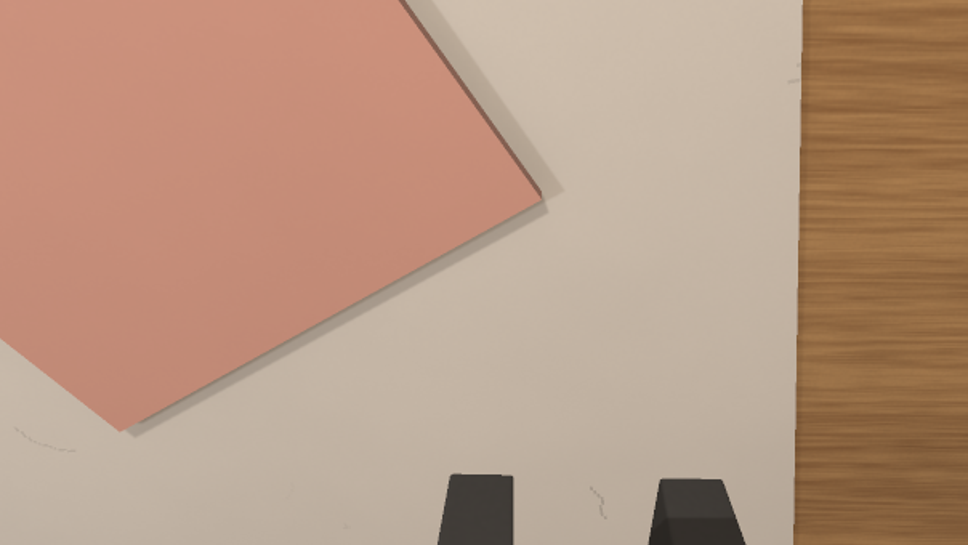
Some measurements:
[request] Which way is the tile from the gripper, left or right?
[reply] left
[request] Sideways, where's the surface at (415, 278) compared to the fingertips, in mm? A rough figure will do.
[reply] 27 to the left
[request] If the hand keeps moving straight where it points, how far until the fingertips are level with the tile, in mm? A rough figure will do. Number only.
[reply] 68
